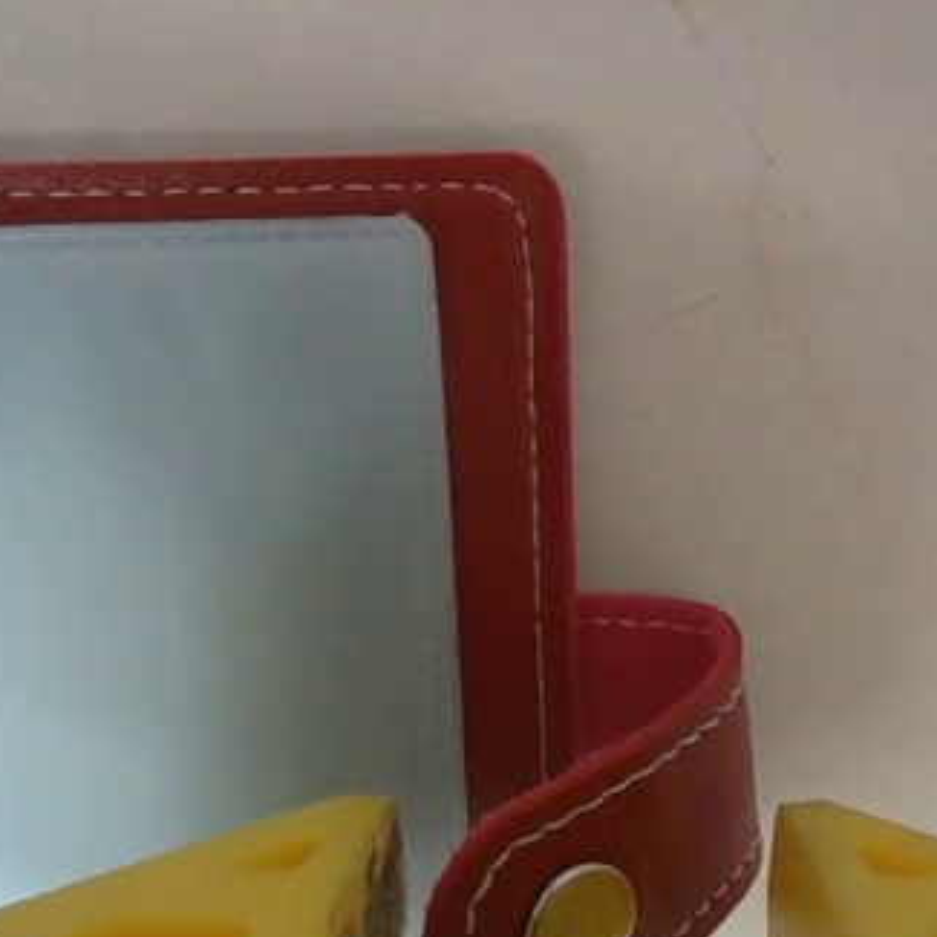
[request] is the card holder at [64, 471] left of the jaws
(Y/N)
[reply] Y
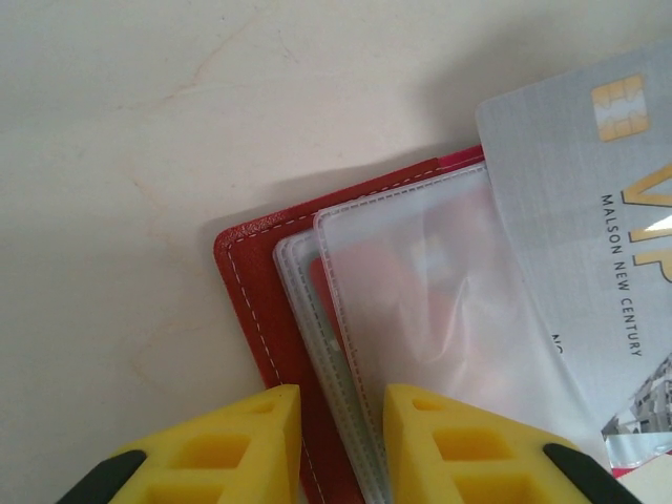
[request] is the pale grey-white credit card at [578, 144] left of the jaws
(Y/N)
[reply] N
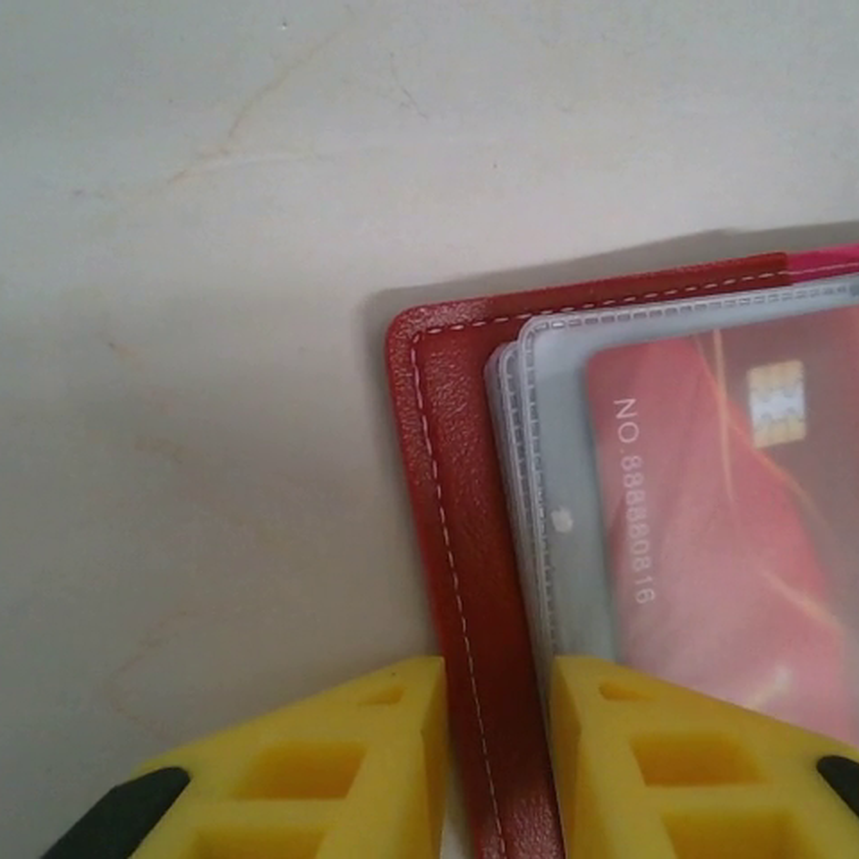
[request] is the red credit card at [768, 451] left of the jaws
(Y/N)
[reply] N
